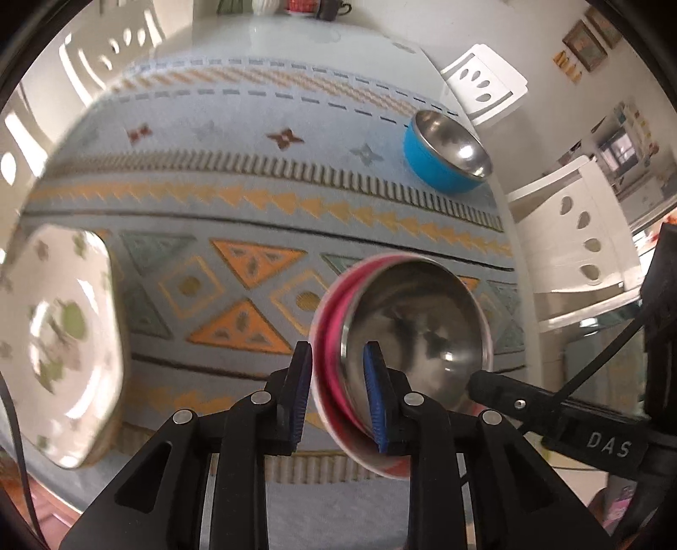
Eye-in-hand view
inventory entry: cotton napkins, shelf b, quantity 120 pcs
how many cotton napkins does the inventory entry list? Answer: the entry lists 120 pcs of cotton napkins.
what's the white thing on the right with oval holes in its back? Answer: a plastic chair
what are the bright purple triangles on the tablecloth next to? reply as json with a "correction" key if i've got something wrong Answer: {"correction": "the bright triangles on the tablecloth are orange, not purple"}
farther from camera: the spot at 320,152 or the spot at 203,342? Answer: spot at 320,152
How far away does the patterned tablecloth located at 253,169 sit from the point where this was shot, in inches? Round it. Just the number. Answer: 10
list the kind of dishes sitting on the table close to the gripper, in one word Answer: bowls
depth from camera for the pink bowl located at 423,330
Measure in inches. Round it. Just the number. Answer: 7
